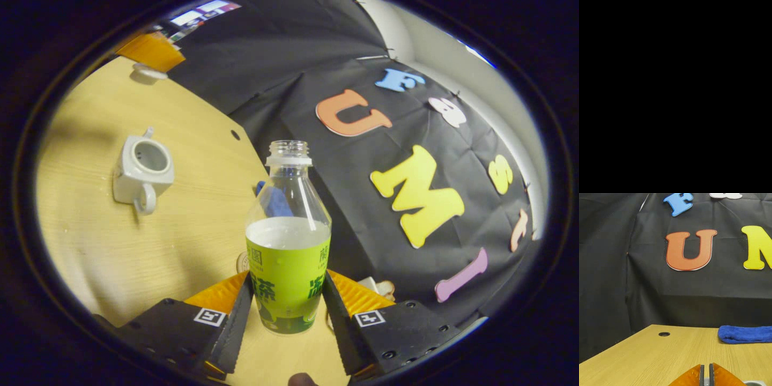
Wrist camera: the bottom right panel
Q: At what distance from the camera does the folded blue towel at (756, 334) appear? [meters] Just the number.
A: 0.454
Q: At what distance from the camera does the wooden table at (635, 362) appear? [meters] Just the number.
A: 0.336
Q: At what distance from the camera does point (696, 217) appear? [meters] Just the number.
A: 0.780
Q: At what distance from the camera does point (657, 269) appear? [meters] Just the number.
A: 0.811
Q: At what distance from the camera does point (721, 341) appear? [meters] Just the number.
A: 0.472
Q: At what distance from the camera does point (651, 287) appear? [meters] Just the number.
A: 0.815
